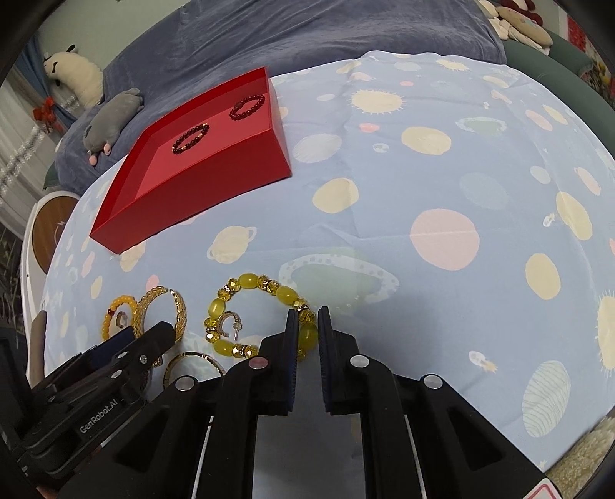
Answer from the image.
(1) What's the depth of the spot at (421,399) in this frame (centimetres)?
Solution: 5.9cm
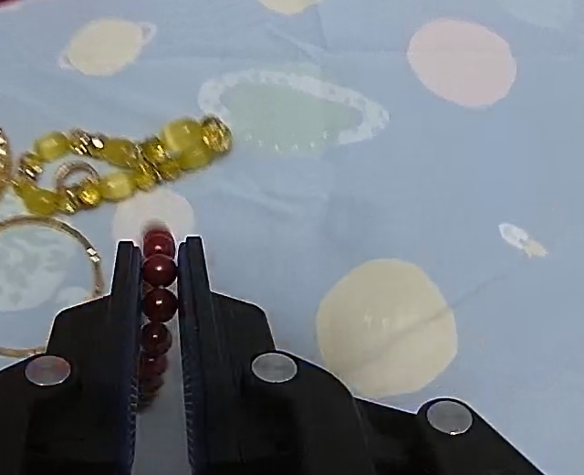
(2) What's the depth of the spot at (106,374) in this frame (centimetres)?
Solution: 7.9cm
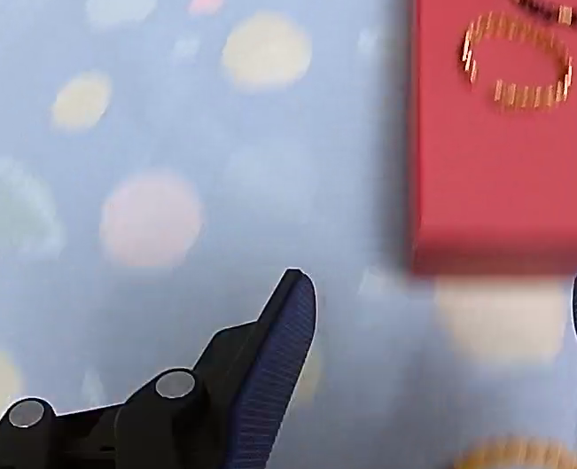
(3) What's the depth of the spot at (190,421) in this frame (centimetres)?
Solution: 9.2cm
